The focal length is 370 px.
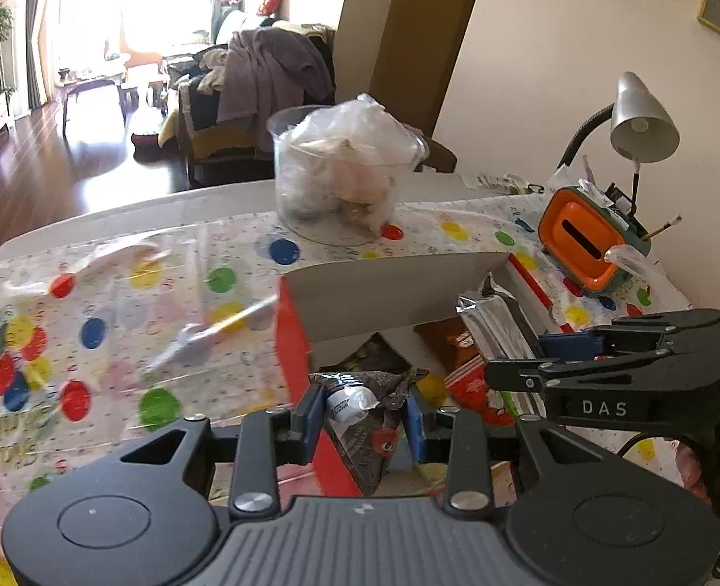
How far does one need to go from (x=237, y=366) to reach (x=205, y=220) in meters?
0.27

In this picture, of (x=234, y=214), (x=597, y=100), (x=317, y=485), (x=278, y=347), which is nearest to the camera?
(x=317, y=485)

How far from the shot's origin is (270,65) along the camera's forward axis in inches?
60.50

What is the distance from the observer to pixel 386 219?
21.69 inches

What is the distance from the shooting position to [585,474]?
59 mm

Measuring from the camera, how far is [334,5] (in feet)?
5.42

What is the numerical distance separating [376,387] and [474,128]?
3.970 feet

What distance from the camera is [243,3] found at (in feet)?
10.14

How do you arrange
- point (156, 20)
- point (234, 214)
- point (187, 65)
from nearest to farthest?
1. point (234, 214)
2. point (187, 65)
3. point (156, 20)

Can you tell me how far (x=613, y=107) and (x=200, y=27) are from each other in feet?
14.40

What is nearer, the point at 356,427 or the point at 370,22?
the point at 356,427

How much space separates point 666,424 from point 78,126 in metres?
3.90

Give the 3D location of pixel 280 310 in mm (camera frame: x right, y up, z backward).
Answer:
(-73, -16, -333)

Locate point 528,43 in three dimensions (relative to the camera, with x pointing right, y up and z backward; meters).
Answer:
(0.497, 0.747, -0.827)

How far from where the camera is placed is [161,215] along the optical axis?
0.51 m

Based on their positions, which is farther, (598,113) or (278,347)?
(598,113)

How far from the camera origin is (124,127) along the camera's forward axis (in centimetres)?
245.5

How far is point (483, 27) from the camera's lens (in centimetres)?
94.2

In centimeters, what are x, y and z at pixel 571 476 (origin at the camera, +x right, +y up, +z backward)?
(4.4, -3.7, -6.0)

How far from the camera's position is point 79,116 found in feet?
8.02

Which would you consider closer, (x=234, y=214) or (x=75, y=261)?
(x=75, y=261)

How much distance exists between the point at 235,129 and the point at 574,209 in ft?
5.52

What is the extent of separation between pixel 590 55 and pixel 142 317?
3.673 feet
